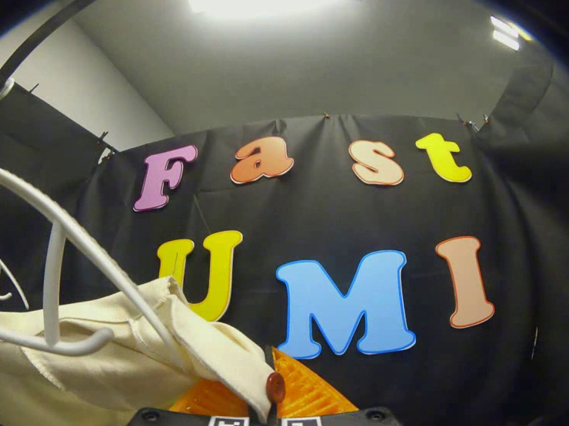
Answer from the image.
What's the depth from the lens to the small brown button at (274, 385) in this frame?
It's 8.0cm away.

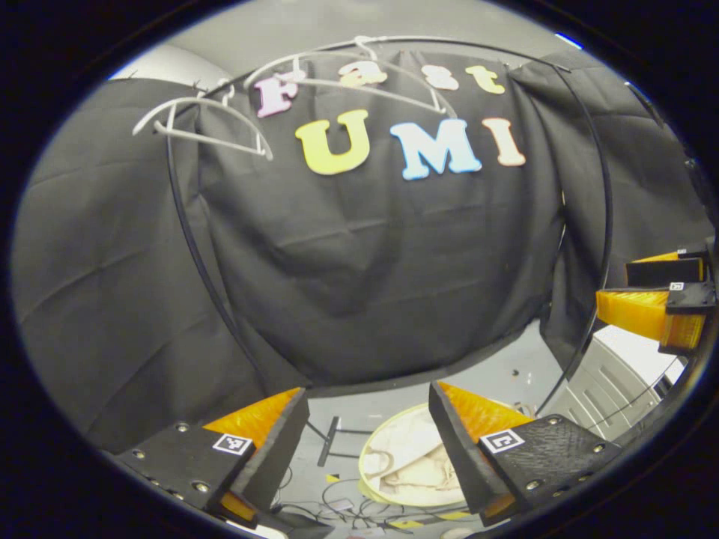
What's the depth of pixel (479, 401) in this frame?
It's 10.0cm away.

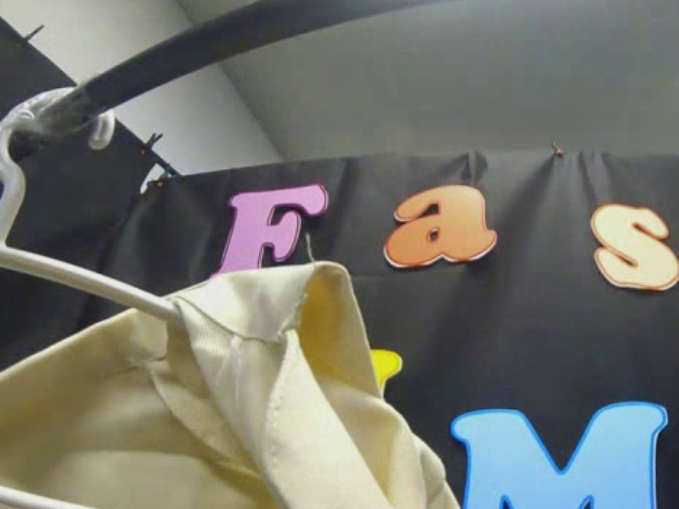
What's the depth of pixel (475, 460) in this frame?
It's 60.3cm away.

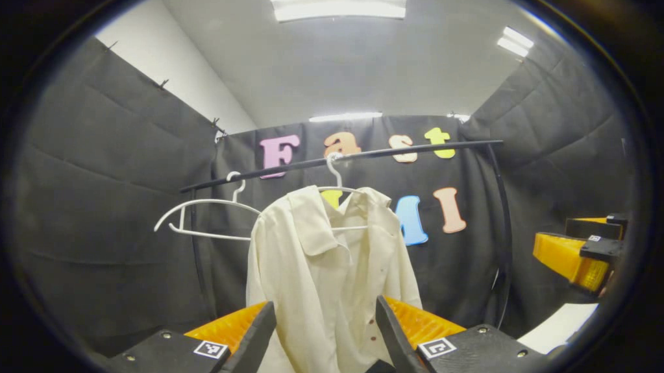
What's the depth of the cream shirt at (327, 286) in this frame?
It's 39.2cm away.

